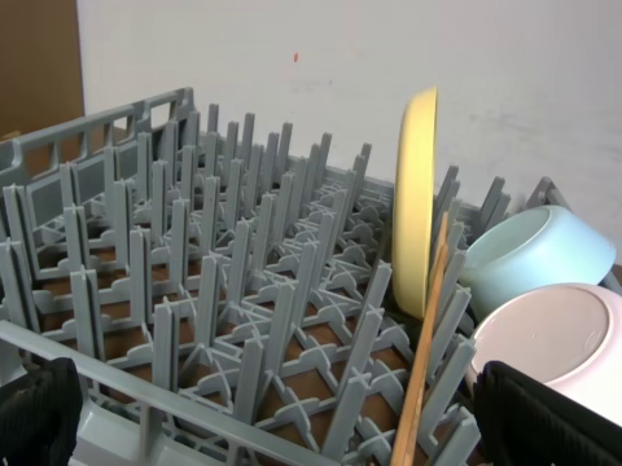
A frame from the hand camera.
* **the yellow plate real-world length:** 0.152 meters
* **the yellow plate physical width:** 0.023 meters
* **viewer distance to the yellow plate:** 0.258 meters
